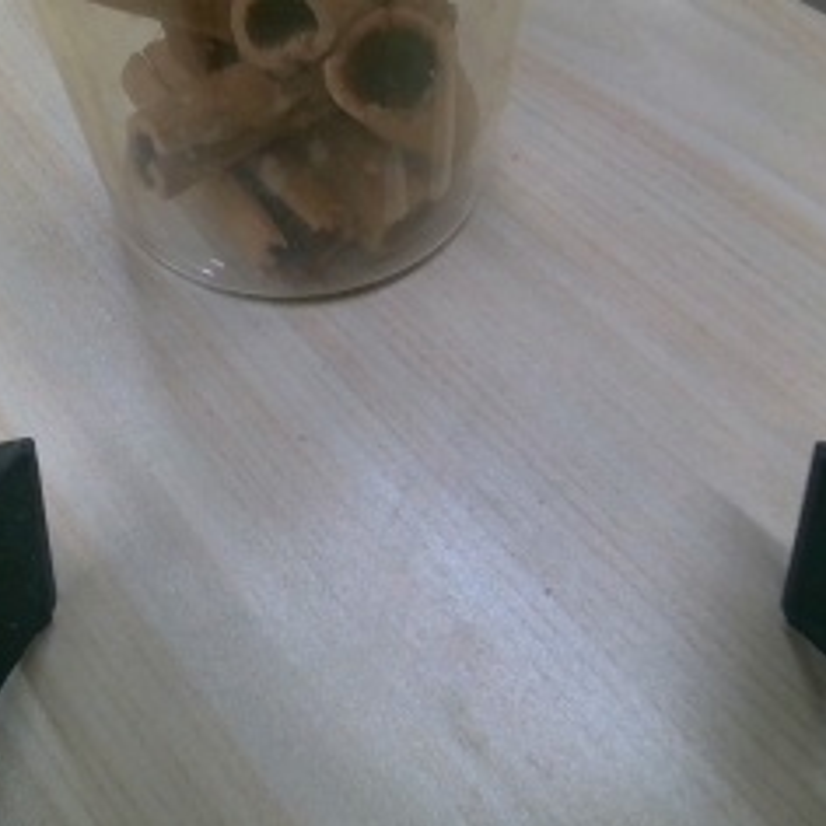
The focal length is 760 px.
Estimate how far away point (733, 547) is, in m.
0.100
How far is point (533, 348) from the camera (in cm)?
11.4
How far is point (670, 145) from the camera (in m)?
0.133
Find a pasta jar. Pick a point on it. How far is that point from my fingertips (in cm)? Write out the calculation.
Where the fingertips would meet: pixel (408, 463), depth ≈ 11.2 cm
Pasta jar: pixel (285, 117), depth ≈ 9.4 cm
Ahead = object depth - fingertip depth = 9.4 - 11.2 = -1.8 cm
Right of the fingertips ≈ -1.7 cm
Down from the fingertips ≈ -4.4 cm
Distance = √(ahead² + right² + down²) = √((-1.8)² + (-1.7)² + (-4.4)²) = 5.0 cm
